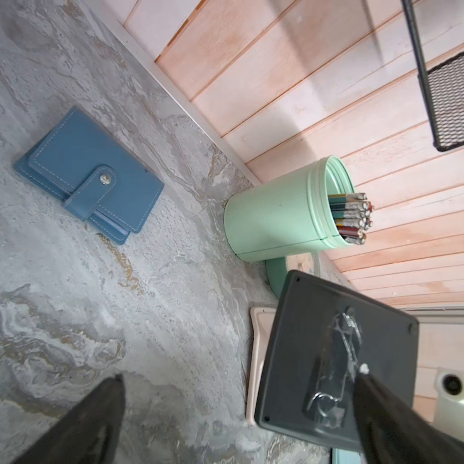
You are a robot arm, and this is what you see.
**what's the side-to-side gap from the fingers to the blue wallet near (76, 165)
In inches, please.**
left 6in

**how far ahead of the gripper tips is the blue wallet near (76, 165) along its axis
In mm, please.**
167mm

